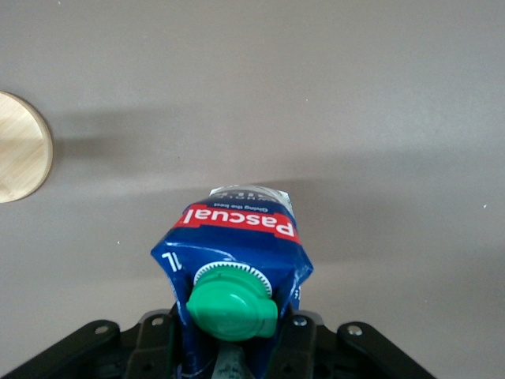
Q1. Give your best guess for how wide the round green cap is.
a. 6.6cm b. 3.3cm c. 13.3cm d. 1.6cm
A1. b

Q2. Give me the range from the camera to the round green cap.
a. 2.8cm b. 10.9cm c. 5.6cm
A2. b

